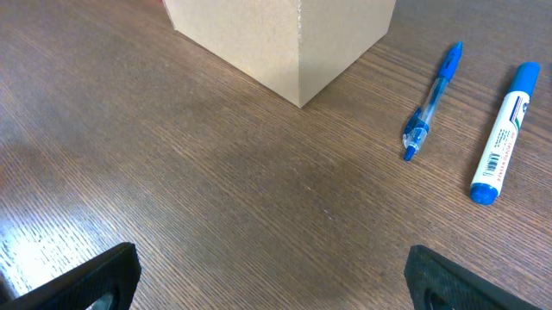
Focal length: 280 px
### need to line the fingers up with the pen at (486, 188), which way, left or right?
From what I can see, right.

### How far away along the pointing direction is the pen at (486, 188) from the gripper fingertips?
Looks like 0.082 meters.

